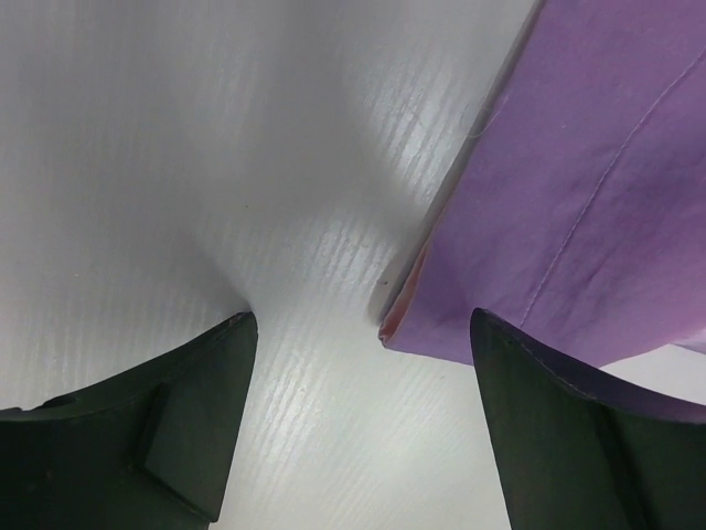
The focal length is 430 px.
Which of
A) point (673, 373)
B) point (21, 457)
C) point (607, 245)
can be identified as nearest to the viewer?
point (21, 457)

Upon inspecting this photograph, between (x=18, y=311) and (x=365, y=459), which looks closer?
(x=18, y=311)

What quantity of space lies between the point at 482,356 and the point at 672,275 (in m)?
0.109

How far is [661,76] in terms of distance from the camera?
13.2 centimetres

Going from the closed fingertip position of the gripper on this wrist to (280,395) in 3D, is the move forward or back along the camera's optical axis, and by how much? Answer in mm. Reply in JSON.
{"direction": "forward", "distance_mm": 20}

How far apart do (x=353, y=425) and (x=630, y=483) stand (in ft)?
0.472

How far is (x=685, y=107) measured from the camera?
0.141 metres

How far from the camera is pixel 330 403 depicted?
0.588 feet

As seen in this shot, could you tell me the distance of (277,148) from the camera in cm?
11.6

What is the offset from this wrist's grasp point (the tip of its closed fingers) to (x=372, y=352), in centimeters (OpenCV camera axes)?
(0.4, 1.5, 1.9)

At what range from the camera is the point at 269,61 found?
104 mm

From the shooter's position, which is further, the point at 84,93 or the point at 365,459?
the point at 365,459

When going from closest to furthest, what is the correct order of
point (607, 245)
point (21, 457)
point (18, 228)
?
point (21, 457) → point (18, 228) → point (607, 245)

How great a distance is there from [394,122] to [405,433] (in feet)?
0.488

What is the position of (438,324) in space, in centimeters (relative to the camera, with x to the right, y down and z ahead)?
(3.1, 2.3, 16.7)

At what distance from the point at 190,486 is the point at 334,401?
3.53 inches

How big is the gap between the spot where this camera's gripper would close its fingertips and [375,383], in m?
0.043

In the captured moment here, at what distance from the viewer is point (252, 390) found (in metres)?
0.163

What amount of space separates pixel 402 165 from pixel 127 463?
0.099 m

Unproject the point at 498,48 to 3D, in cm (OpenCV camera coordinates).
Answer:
(3.8, -5.9, 11.5)

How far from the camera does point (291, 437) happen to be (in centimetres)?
18.6

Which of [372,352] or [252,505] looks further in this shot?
[252,505]

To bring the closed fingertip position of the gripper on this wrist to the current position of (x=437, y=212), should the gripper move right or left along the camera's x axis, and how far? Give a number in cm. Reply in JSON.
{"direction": "right", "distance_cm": 2.4}

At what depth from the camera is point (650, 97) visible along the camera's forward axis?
135 millimetres

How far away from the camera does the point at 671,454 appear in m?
0.051

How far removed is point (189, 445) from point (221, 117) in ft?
0.256

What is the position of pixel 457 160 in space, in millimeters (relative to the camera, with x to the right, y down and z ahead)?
(30, -32, 131)
